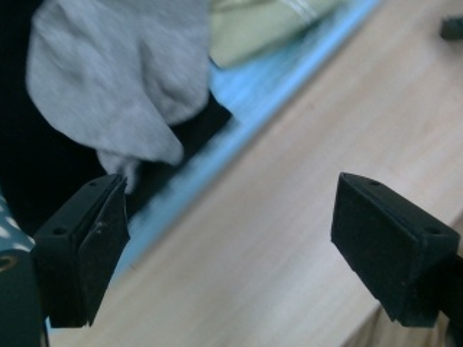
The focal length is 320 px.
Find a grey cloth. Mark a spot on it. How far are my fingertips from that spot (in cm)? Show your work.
Where the fingertips would meet: pixel (226, 194), depth: about 11.4 cm
Grey cloth: pixel (117, 58), depth: about 17.0 cm
Forward = object depth - fingertip depth = 17.0 - 11.4 = 5.6 cm
Right of the fingertips: about -5.4 cm
Down from the fingertips: about -7.0 cm
Total distance = sqrt(forward^2 + right^2 + down^2) = sqrt(5.6^2 + (-5.4)^2 + (-7.0)^2) = 10.5 cm
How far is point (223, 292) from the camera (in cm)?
22.6
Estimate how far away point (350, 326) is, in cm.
24.4
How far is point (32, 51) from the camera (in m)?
0.184
